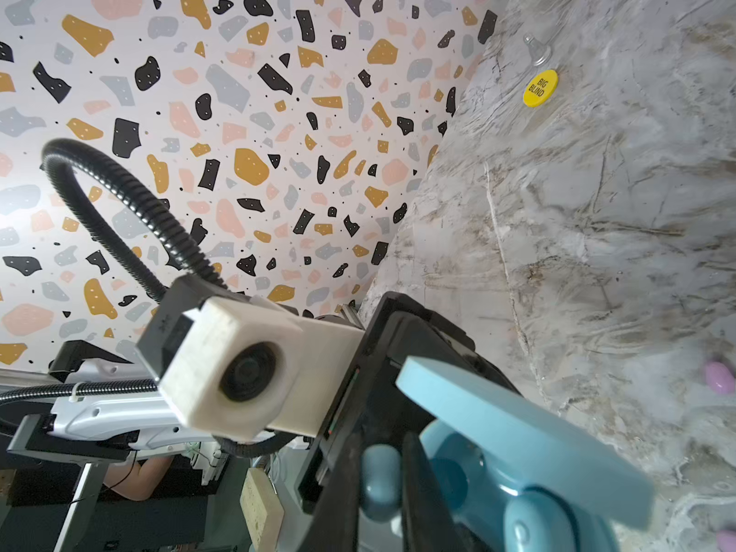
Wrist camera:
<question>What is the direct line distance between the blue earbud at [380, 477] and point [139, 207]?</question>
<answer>Around 13.0 cm.</answer>
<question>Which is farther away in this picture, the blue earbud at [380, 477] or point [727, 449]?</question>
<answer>Probably point [727, 449].</answer>
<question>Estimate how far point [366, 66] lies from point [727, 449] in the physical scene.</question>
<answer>Around 67.6 cm.</answer>
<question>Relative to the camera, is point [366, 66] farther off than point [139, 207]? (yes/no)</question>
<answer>yes</answer>
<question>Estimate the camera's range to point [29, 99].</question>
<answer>It's 46.1 cm away.</answer>
